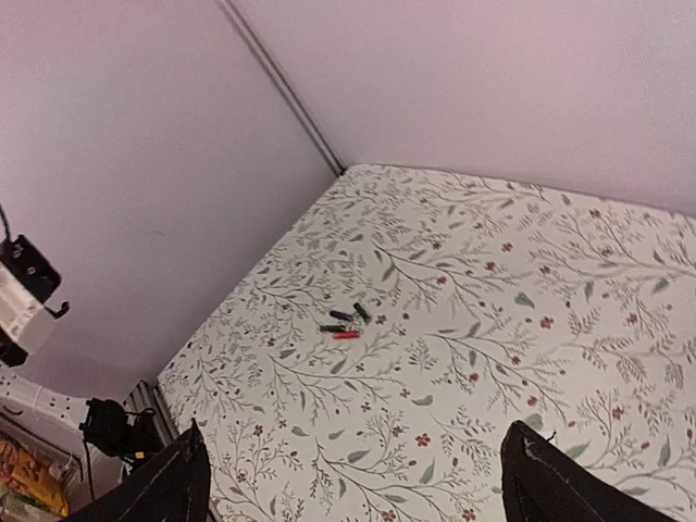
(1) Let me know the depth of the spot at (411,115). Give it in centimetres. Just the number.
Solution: 64.8
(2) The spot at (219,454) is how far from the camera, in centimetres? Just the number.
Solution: 50.2
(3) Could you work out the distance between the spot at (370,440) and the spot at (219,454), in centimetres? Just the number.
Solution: 26.1
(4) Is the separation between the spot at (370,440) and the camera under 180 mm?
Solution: no
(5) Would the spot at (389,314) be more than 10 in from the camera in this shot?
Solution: yes
